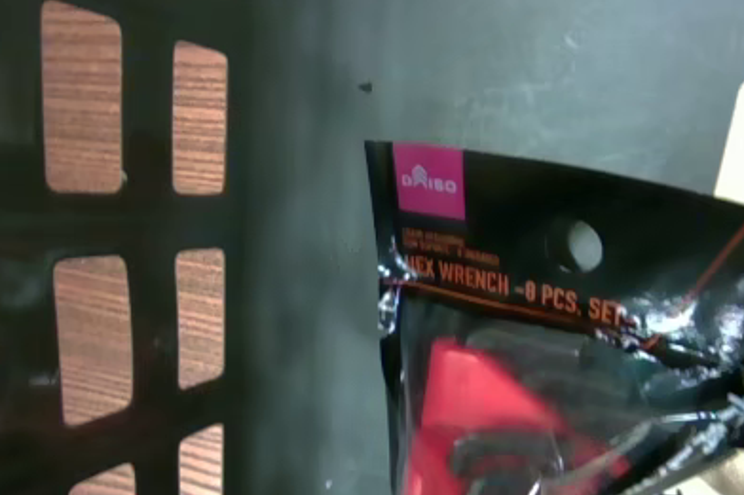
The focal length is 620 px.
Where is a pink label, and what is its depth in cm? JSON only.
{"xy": [429, 175], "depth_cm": 10.6}
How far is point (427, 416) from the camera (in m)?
0.11
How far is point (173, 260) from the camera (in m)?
0.11
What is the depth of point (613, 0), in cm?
10.7
